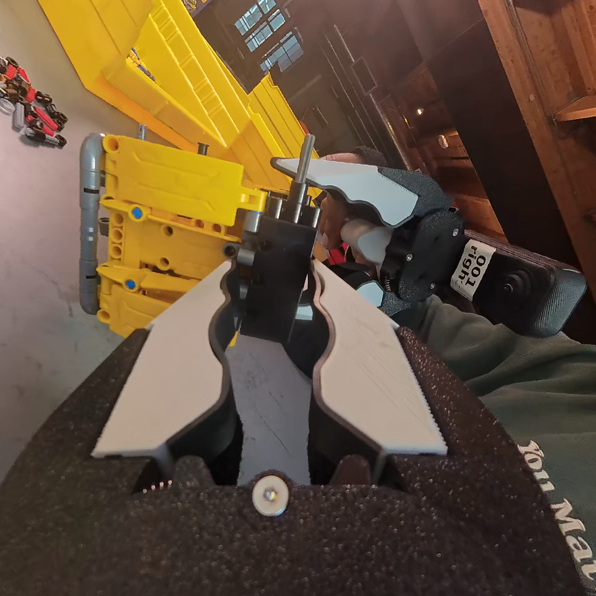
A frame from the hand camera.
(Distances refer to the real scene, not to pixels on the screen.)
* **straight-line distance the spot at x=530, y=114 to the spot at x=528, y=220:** 1187 mm
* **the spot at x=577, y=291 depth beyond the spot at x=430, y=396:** 102 mm
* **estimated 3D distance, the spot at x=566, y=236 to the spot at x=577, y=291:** 4750 mm
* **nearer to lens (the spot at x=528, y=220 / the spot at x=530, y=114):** The spot at x=530, y=114
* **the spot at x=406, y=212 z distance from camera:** 215 mm
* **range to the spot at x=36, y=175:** 182 mm
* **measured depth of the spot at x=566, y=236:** 3850 mm
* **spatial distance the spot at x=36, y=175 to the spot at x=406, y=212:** 235 mm
